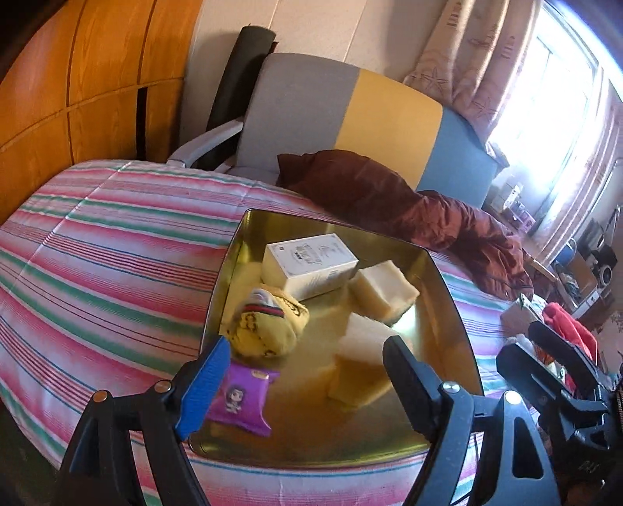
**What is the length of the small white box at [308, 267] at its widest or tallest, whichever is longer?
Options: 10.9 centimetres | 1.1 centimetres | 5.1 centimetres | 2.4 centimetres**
10.9 centimetres

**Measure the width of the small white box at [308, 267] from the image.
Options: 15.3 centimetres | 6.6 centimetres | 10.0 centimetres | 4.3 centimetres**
6.6 centimetres

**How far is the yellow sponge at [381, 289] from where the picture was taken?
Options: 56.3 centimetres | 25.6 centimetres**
25.6 centimetres

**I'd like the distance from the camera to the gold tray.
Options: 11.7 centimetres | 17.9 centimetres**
17.9 centimetres

